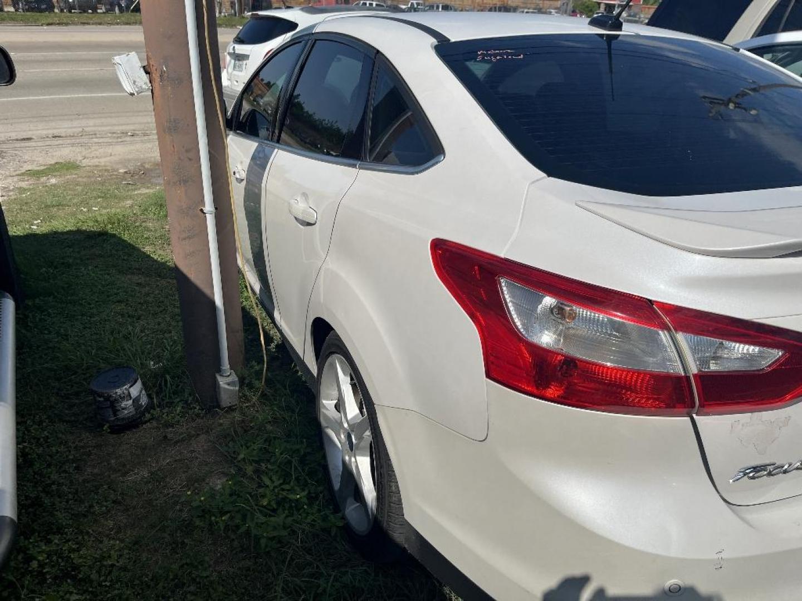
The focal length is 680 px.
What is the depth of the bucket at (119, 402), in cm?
300.2
